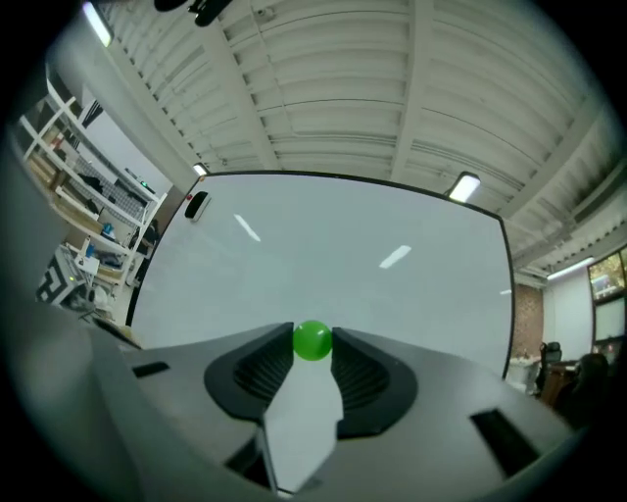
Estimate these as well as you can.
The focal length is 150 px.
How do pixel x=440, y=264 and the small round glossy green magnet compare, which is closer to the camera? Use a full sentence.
Between the small round glossy green magnet and pixel x=440, y=264, the nearer to the camera turns out to be the small round glossy green magnet.
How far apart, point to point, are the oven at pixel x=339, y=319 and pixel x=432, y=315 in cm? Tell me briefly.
I don't see an oven.
